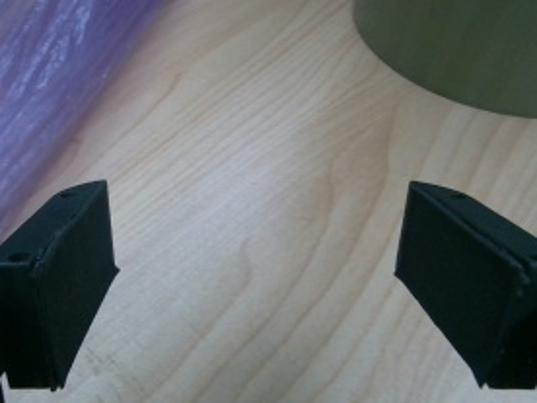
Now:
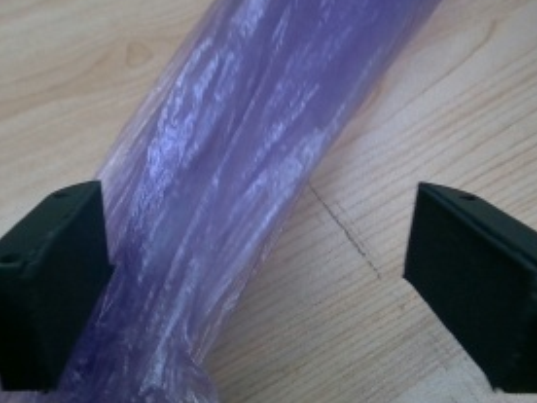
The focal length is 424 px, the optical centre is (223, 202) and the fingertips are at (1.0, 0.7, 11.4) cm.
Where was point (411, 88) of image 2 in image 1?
[103, 144]
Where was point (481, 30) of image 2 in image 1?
[167, 83]
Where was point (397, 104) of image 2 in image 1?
[88, 161]
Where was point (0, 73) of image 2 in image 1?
out of view
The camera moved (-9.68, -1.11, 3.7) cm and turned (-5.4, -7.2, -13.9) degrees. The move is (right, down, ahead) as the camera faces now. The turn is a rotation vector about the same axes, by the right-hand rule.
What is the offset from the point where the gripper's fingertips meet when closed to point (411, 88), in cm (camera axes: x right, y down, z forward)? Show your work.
Same point in image 1: (103, 144)
Lens distortion: small
With the camera's turn undone = (103, 144) rotated by (5.4, 7.2, 13.9) degrees = (179, 84)
Shift in x = 179 - 411 = -232 px
Pixels from centre = 179 - 223 = -44 px
Depth = (focal length * move right - pixels from centre * move ahead) / shift = (424 * (-9.68) - (-44) * 3.7) / (-232) = (-4104.32 - (-162.8)) / (-232) = -3941.52 / (-232) = 17.0 cm
Right of the camera = (x - centre x) * depth / focal length = (411 - 223) * 17.0 / 424 = 7.5 cm
Down from the camera = (y - centre y) * depth / focal length = (88 - 202) * 17.0 / 424 = -4.6 cm
Offset = (right, down, depth) - fingertips = (7.5, -4.6, 17.0) - (1.0, 0.7, 11.4) = (6.5, -5.3, 5.6) cm
Would closing now pinch that exact spot? no
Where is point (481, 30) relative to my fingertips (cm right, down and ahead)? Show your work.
Same point in image 1: (167, 83)
Lens distortion: small
With the camera's turn undone = (167, 83) rotated by (5.4, 7.2, 13.9) degrees = (255, 36)
Shift in x = 255 - 481 = -226 px
Pixels from centre = 255 - 223 = 32 px
Depth = (focal length * move right - pixels from centre * move ahead) / shift = (424 * (-9.68) - 32 * 3.7) / (-226) = (-4104.32 - 118.4) / (-226) = -4222.72 / (-226) = 18.7 cm
Right of the camera ~ 11.5 cm
Down from the camera ~ -7.7 cm
Offset = (right, down, depth) - fingertips = (11.5, -7.7, 18.7) - (1.0, 0.7, 11.4) = (10.5, -8.4, 7.3) cm
Would closing now pinch that exact spot? no
